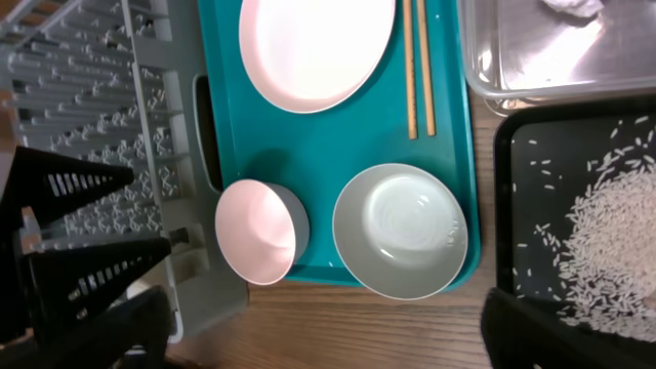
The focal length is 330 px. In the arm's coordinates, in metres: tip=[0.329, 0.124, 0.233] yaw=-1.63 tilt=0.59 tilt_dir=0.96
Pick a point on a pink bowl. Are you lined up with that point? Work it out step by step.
Pink bowl: at (260, 219)
Spot straight below the gripper: (456, 192)
Gap right in the image ≈ -0.231 m
Gap up in the image ≈ -0.057 m
Image right, in the arm's axes = (cos(yaw), sin(yaw)) = (cos(-1.63), sin(-1.63)) = (-0.059, -0.998)
Image up, in the arm's axes = (-sin(yaw), cos(yaw)) = (0.998, -0.059)
Move = gap right · image right + gap up · image up = -0.231 · (-0.059, -0.998) + (-0.057) · (0.998, -0.059) = (-0.043, 0.234) m
New position = tip + move = (0.329, 0.124) + (-0.043, 0.234) = (0.286, 0.358) m
Distance to move = √((-0.043)² + 0.234²) = 0.238 m
Lined up (within 0.02 m)? 0.238 ≥ 0.02, so no
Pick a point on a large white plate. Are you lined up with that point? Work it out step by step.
Large white plate: at (313, 41)
Spot straight below the gripper: (456, 192)
Gap right in the image ≈ -0.153 m
Gap up in the image ≈ 0.150 m
Image right, in the arm's axes = (cos(yaw), sin(yaw)) = (cos(-1.63), sin(-1.63)) = (-0.059, -0.998)
Image up, in the arm's axes = (-sin(yaw), cos(yaw)) = (0.998, -0.059)
Move = gap right · image right + gap up · image up = -0.153 · (-0.059, -0.998) + 0.150 · (0.998, -0.059) = (0.159, 0.144) m
New position = tip + move = (0.329, 0.124) + (0.159, 0.144) = (0.488, 0.268) m
Distance to move = √(0.159² + 0.144²) = 0.215 m
Lined up (within 0.02 m)? 0.215 ≥ 0.02, so no
